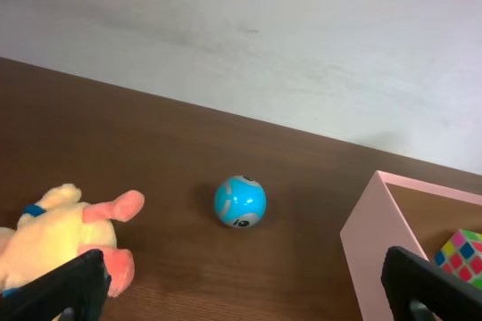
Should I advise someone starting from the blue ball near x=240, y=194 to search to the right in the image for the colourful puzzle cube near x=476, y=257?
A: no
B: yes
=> B
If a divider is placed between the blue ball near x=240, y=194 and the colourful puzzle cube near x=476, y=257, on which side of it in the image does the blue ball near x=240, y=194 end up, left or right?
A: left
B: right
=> A
